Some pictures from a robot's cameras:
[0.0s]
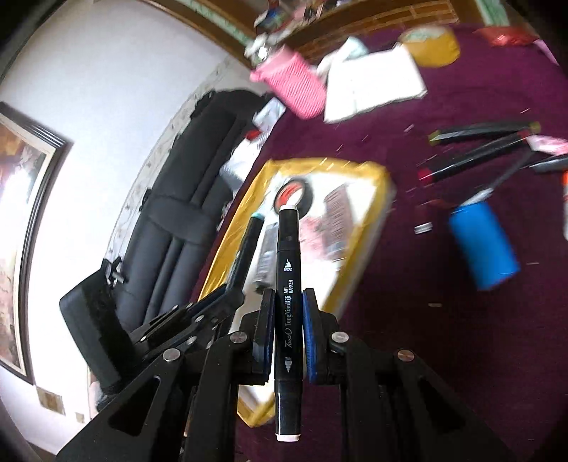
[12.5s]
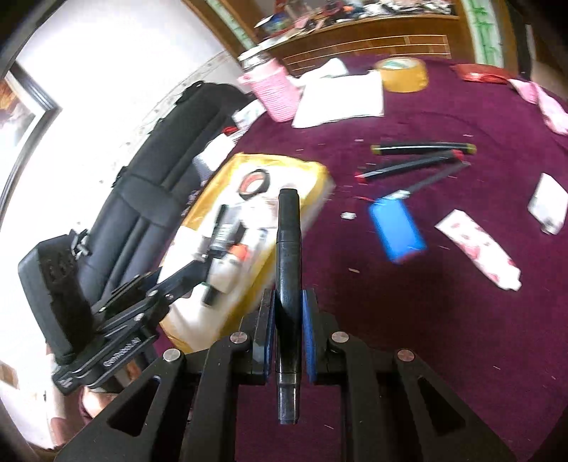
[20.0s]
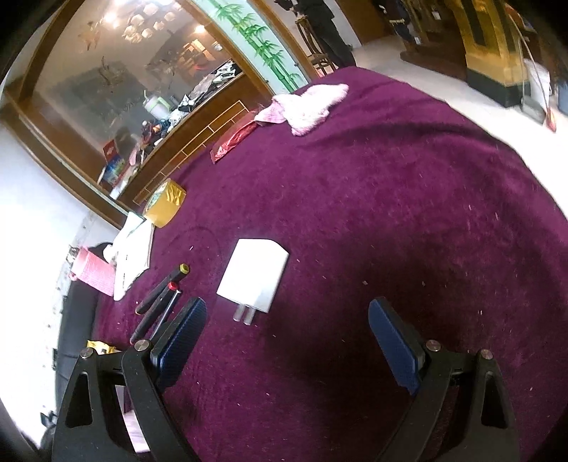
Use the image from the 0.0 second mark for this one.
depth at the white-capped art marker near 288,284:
4.7 inches
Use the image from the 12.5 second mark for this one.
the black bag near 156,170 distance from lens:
39.9 inches
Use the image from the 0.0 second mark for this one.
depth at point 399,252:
7.1 inches
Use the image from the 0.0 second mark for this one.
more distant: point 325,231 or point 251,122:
Point 251,122
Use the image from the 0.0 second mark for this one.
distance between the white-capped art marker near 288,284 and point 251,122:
51.3 inches
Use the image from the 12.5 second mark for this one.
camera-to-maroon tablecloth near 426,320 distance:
6.2 inches
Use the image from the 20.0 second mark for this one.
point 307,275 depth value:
6.9 inches
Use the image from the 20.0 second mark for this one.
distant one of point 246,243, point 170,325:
Point 246,243
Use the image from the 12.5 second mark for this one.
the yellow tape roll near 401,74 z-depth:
11.1 inches
